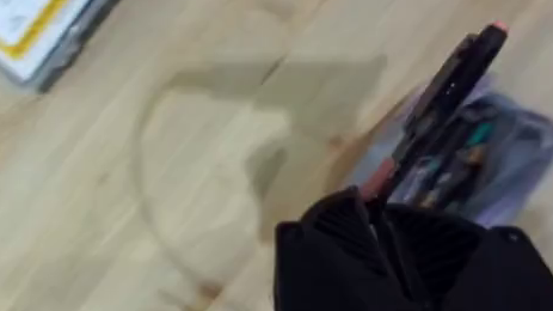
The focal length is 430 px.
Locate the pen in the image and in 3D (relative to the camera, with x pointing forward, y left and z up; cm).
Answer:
(440,97), at (18.7, -6.9, 2.4)

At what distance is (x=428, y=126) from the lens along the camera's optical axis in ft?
0.616

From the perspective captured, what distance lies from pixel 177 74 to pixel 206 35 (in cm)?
4.2

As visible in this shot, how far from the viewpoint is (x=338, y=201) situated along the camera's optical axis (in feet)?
0.571

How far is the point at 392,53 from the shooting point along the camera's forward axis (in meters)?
0.388

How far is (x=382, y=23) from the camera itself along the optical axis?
0.388 metres

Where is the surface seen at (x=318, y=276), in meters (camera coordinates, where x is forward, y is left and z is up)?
(0.135, -0.013, -0.038)

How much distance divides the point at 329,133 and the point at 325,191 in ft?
0.171

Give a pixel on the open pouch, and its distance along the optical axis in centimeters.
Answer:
(492,153), 34.8 centimeters

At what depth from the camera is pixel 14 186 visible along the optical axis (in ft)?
1.248

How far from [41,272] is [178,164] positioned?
0.515 feet

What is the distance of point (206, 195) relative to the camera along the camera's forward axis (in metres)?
0.384

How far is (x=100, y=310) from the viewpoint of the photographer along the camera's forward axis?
0.382 meters

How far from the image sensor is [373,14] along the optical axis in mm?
387

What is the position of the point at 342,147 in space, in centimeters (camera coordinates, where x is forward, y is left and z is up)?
(38.8, -5.8, 0.7)

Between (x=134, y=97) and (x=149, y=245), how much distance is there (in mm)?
132
